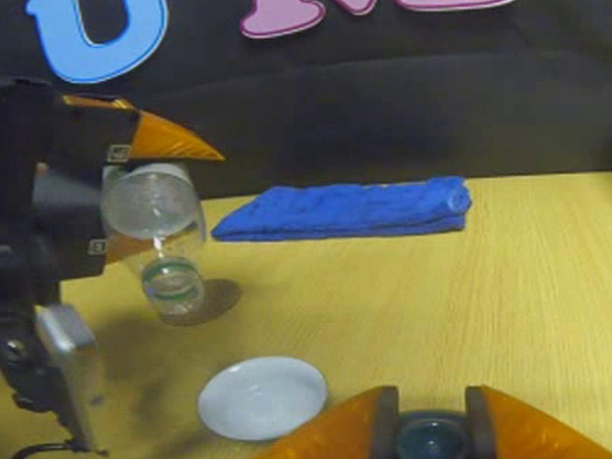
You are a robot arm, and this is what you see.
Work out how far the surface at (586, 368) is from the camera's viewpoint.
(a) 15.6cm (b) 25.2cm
(b) 25.2cm
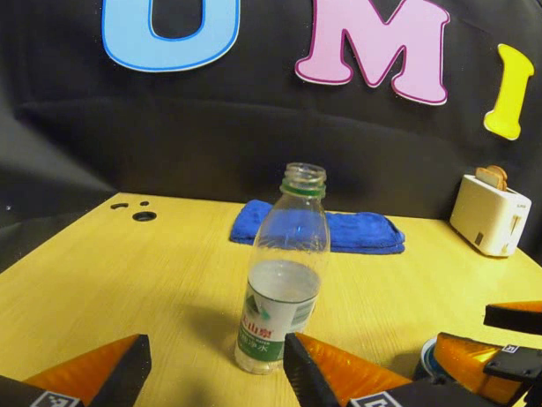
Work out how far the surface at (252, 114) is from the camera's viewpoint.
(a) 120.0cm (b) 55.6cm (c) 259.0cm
(b) 55.6cm
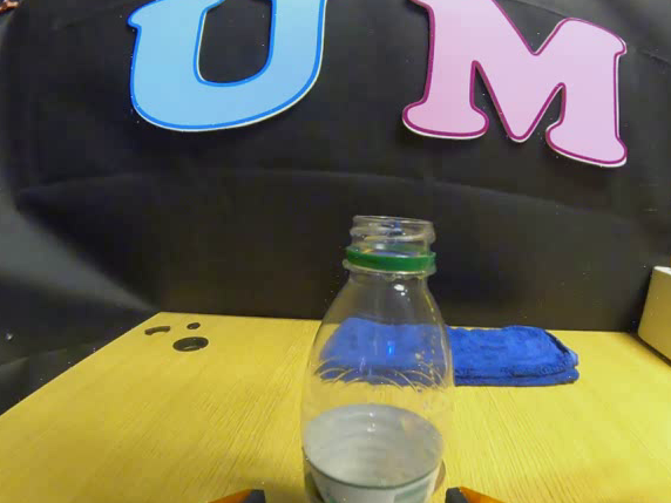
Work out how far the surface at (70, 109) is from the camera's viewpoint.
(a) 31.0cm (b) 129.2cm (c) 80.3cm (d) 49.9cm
(d) 49.9cm
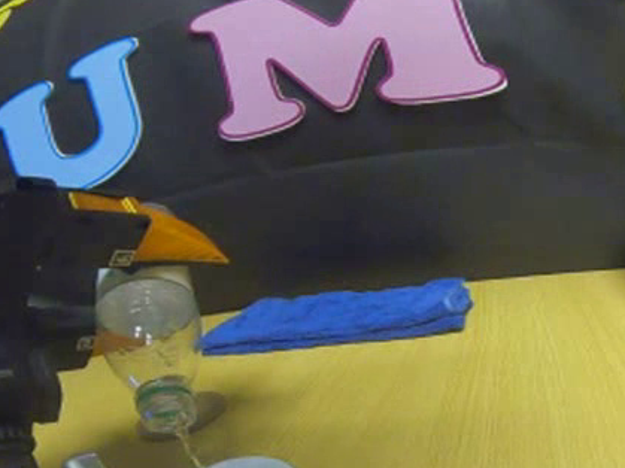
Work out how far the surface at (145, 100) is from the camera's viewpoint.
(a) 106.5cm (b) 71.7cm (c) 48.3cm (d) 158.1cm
(b) 71.7cm
